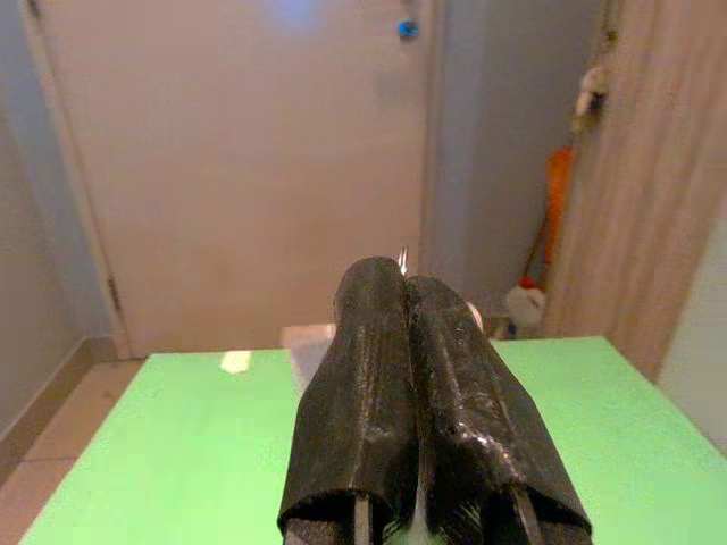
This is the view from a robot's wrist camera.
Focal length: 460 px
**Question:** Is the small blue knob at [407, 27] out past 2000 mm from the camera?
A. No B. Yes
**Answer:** A. No

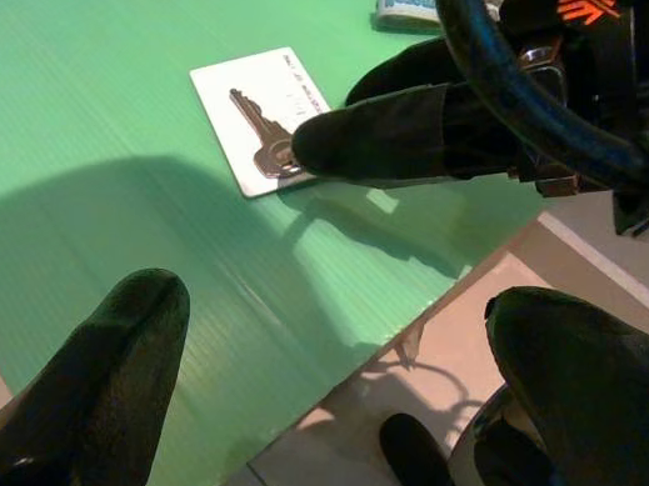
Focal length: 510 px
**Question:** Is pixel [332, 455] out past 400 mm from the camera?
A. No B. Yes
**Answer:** B. Yes

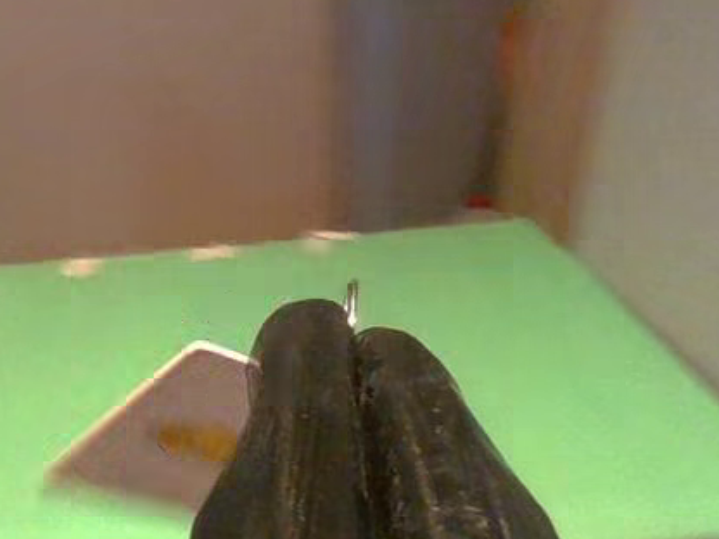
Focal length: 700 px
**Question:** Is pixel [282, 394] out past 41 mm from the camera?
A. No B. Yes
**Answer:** B. Yes

